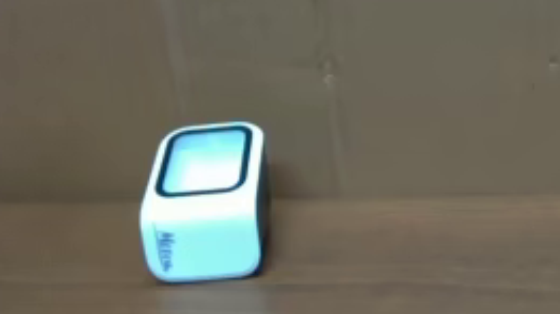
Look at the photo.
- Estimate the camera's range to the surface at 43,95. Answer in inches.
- 28.6 inches
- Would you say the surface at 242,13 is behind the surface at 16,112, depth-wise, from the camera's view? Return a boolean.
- False
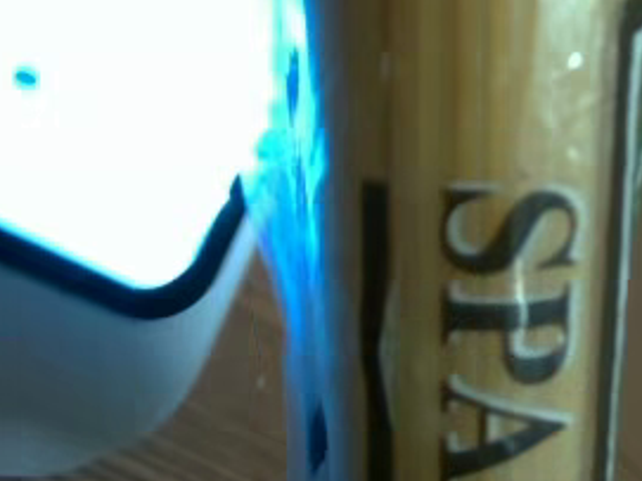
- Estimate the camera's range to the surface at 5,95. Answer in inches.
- 5.2 inches
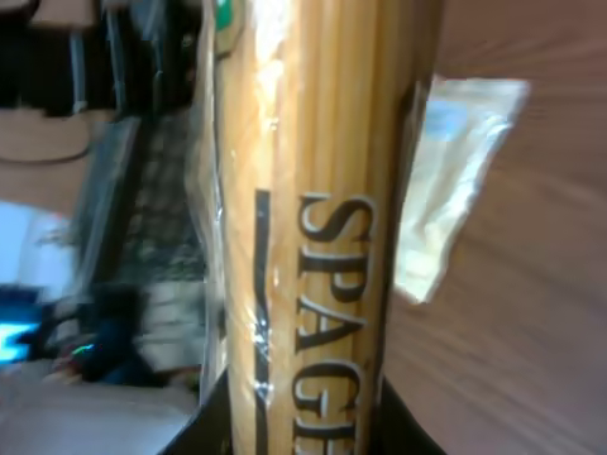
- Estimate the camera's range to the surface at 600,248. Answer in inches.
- 12.0 inches
